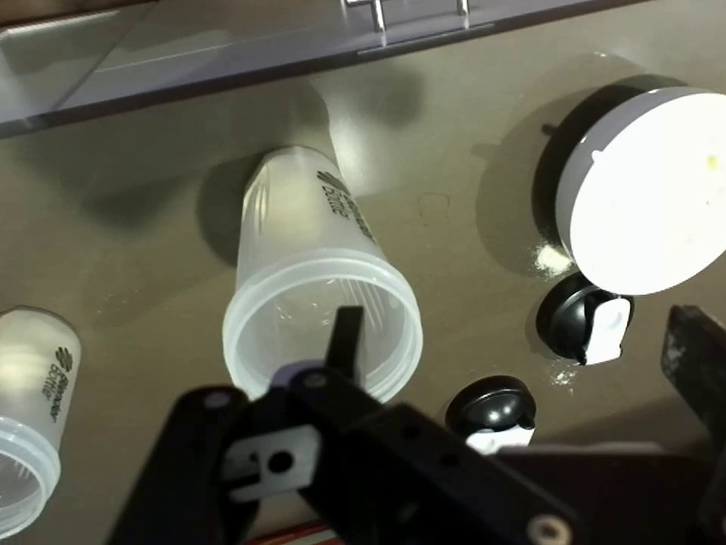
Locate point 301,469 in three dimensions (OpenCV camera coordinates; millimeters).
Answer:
(-13, 41, 118)

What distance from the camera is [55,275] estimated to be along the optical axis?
413 millimetres

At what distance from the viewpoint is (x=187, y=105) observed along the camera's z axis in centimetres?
36.7

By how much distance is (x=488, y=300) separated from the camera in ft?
1.638

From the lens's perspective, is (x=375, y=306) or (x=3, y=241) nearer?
(x=375, y=306)

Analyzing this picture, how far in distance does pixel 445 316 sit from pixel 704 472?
0.412 meters

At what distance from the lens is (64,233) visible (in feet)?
1.305

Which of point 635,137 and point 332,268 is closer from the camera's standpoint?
point 332,268

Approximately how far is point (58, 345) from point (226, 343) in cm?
22.4

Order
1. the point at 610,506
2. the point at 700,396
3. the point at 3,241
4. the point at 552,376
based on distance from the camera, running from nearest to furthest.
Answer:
1. the point at 610,506
2. the point at 700,396
3. the point at 3,241
4. the point at 552,376

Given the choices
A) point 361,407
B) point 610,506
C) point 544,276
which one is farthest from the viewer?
point 544,276

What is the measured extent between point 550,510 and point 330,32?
0.378 m

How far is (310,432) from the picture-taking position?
0.365 ft

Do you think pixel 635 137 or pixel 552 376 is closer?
pixel 635 137

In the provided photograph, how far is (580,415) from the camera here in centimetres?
61.4

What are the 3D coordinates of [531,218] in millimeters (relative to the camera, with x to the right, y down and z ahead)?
(143, -46, 460)

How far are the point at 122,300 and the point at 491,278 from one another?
0.980 feet

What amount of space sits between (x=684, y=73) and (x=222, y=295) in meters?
0.401

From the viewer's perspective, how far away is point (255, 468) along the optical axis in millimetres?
115

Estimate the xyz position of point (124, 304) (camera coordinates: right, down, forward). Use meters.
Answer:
(-0.177, 0.024, 0.435)

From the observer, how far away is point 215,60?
15.24 inches

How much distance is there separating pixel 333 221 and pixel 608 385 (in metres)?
0.452

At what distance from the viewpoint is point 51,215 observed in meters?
0.390
